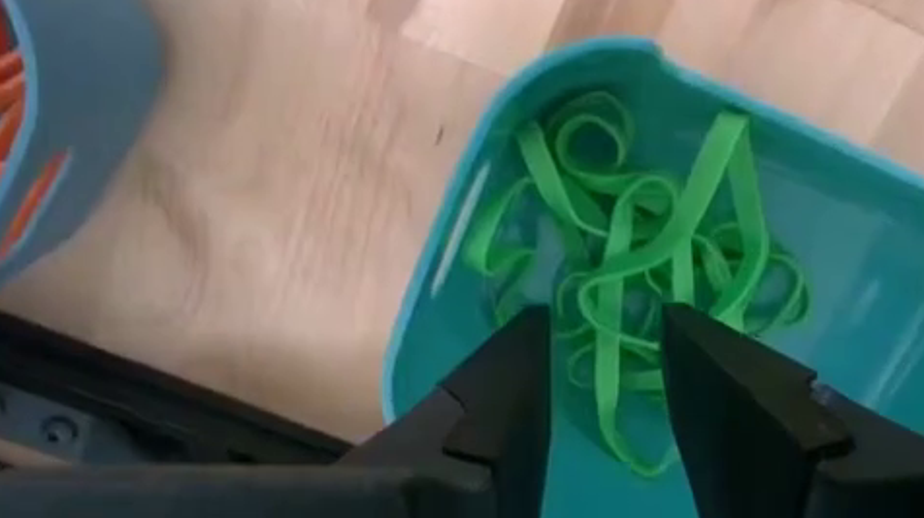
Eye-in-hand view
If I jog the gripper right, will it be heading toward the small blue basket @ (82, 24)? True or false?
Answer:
false
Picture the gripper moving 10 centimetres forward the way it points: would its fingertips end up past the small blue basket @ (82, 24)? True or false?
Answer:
true
